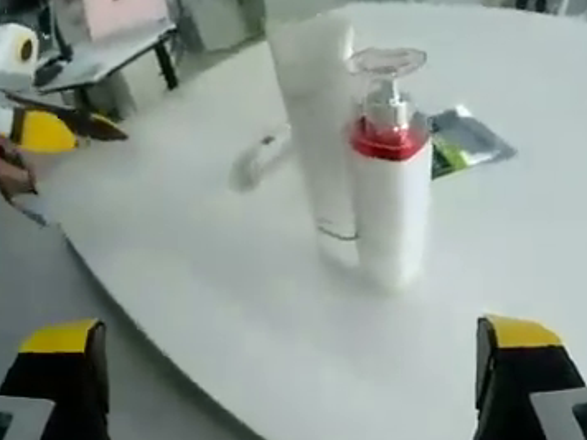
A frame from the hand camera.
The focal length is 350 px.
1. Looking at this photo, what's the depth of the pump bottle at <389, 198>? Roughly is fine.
approx. 19 cm
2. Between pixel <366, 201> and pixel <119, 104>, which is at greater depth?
pixel <119, 104>
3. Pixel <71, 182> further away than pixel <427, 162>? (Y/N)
Y
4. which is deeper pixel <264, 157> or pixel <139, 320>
pixel <264, 157>
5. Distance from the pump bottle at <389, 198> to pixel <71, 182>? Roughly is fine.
approx. 54 cm
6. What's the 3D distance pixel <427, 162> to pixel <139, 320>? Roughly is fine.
approx. 26 cm
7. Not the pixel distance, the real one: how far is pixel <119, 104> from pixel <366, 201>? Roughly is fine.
approx. 211 cm
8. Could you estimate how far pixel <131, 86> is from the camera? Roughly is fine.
approx. 187 cm
